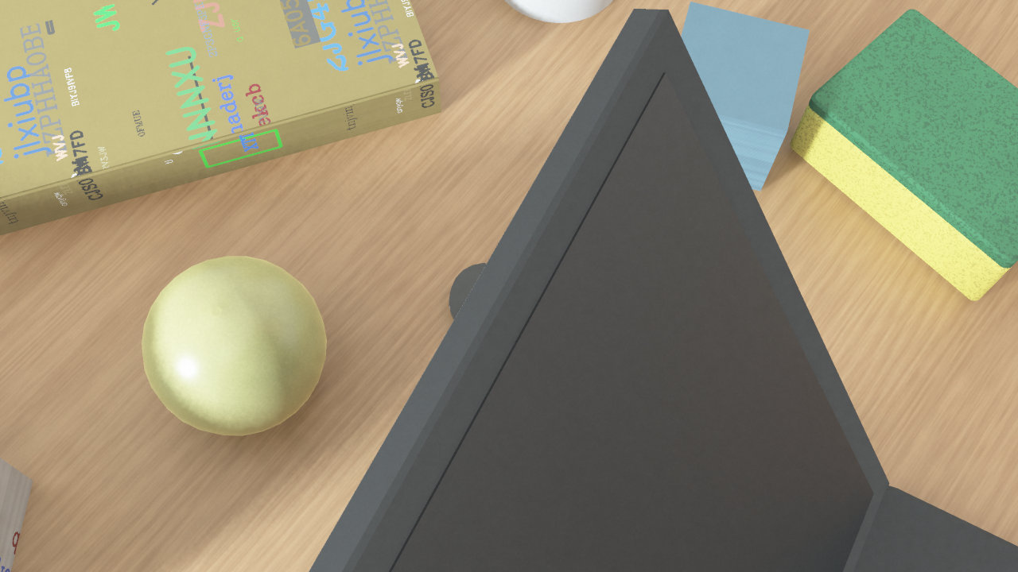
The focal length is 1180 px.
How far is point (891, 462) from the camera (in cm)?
39.2
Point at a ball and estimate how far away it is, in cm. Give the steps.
Pixel: (234, 345)
Edge pixels: (141, 345), (326, 345)
Size in pixels = 326 − 141 = 185 px
True size ≈ 5.5 cm
Distance from the camera = focal length × true size ÷ size in pixels = 1180 × 5.5 ÷ 185 = 35.1 cm
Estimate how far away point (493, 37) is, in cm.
45.6
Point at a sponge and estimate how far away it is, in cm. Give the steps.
Pixel: (924, 148)
Edge pixels: (877, 221), (1001, 76)
Size in pixels = √((1001 − 877)² + (221 − 76)²) = 191 px
True size ≈ 6.5 cm
Distance from the camera = focal length × true size ÷ size in pixels = 1180 × 6.5 ÷ 191 = 40.2 cm
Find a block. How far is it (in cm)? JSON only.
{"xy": [747, 79], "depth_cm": 40.1}
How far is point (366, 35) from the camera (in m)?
0.43
